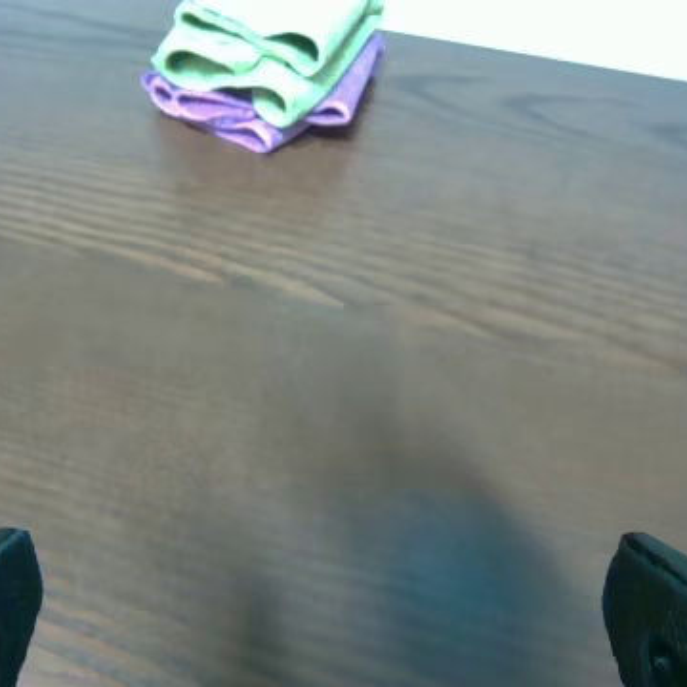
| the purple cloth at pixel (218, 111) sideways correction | left by 6 cm |
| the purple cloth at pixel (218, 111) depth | 39 cm |
